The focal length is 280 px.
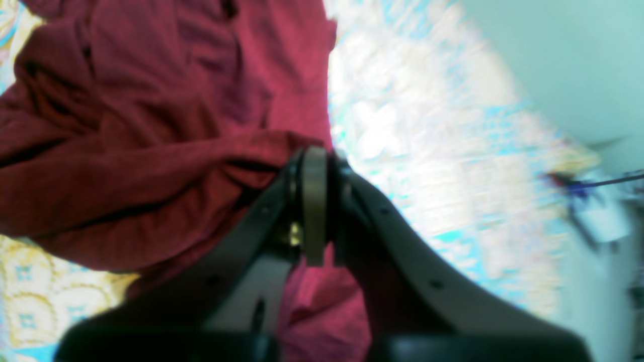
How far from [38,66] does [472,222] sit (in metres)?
0.473

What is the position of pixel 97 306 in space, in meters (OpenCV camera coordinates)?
(-0.143, 0.079, 0.173)

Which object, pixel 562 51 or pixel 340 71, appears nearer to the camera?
pixel 340 71

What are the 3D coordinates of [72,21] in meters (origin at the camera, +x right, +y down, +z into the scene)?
(-0.166, -0.107, 0.181)

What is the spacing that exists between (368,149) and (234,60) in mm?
164

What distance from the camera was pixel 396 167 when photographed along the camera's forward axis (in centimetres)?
33.6

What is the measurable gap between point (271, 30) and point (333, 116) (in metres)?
0.103

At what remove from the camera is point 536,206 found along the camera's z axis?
0.514m

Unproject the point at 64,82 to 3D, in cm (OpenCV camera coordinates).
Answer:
(-16.3, -6.3, 17.2)

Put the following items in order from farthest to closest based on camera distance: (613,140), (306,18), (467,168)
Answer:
(613,140)
(467,168)
(306,18)

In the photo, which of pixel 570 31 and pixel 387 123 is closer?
pixel 387 123

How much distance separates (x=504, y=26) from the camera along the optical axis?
469 millimetres

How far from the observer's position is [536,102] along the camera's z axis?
534 millimetres

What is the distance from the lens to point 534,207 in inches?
19.93

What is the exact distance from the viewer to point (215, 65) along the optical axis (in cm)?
24.2

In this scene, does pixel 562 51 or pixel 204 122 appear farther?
pixel 562 51

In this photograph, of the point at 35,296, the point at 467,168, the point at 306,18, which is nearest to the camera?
the point at 35,296

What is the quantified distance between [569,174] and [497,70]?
10.96 inches

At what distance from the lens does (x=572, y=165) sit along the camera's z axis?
22.95 inches

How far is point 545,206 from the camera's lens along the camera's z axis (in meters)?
0.533

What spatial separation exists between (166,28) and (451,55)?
16.29 inches

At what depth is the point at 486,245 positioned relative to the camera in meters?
0.406

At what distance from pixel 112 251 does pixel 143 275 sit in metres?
0.023
